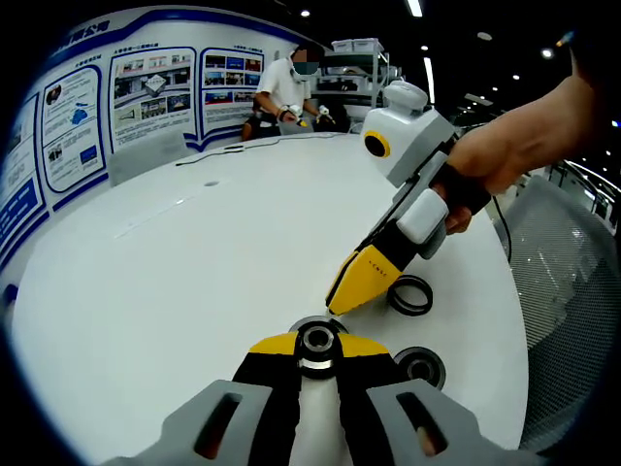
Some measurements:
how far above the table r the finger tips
approx. 2.8 cm
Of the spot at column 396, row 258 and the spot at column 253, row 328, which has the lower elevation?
the spot at column 253, row 328
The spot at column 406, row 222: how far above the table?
approx. 8.7 cm
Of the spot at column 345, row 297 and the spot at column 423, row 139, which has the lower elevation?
the spot at column 345, row 297
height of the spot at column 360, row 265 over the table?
approx. 5.8 cm
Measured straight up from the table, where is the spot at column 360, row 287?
approx. 4.7 cm
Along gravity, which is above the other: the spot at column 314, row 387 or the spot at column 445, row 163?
the spot at column 445, row 163
